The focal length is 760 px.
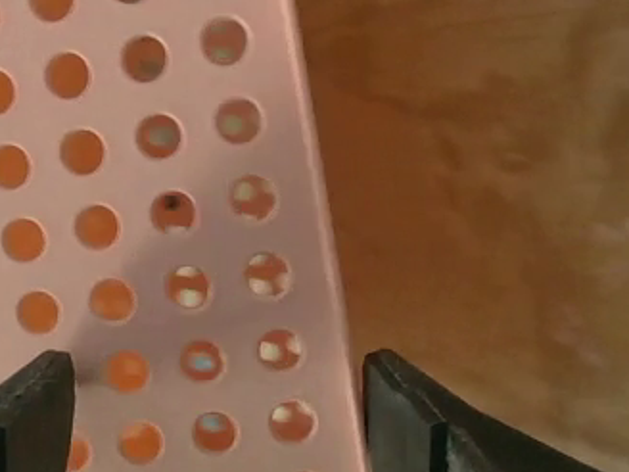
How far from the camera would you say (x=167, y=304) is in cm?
14.4

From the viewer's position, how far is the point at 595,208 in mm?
197

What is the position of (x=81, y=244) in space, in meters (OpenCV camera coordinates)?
(-0.045, 0.002, 0.142)

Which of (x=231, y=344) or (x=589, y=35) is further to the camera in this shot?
(x=589, y=35)

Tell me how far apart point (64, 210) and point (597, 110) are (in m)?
0.13

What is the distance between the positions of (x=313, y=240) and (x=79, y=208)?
0.149 ft

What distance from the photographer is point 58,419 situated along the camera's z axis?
0.13m

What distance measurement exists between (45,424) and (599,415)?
15.0 cm

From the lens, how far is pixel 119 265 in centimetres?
14.3

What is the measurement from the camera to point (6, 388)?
4.46 inches

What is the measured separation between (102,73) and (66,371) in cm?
5.6

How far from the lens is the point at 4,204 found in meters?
0.14

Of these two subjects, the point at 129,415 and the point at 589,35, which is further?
the point at 589,35

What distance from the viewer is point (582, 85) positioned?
194mm

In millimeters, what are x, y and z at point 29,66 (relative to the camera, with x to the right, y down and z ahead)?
(-54, -32, 139)

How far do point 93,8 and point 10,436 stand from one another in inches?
3.18

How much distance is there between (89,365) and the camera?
144mm

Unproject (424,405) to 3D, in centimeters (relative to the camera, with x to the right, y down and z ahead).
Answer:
(1.6, 2.5, 11.1)

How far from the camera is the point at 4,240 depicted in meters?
0.14
